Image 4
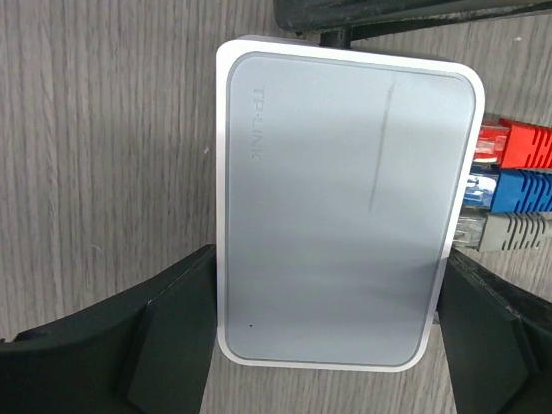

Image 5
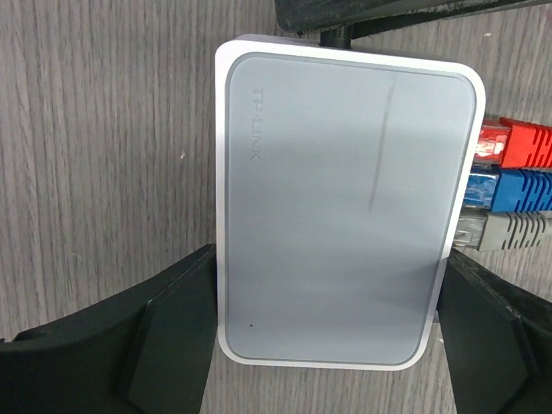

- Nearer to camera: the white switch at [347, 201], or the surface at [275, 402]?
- The white switch at [347, 201].
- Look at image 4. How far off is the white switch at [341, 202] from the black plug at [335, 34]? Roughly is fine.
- 5 centimetres.
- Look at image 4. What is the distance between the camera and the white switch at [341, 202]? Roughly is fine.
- 12 centimetres.
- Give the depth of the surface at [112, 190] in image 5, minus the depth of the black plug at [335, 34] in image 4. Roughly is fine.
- 5 centimetres.
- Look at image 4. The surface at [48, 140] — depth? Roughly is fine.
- 15 centimetres.
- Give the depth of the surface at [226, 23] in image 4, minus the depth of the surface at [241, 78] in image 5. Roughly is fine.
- 3 centimetres.
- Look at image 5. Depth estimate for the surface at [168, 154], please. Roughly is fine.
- 15 centimetres.
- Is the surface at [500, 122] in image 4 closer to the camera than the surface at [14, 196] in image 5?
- Yes.
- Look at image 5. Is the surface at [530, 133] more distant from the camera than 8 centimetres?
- Yes.
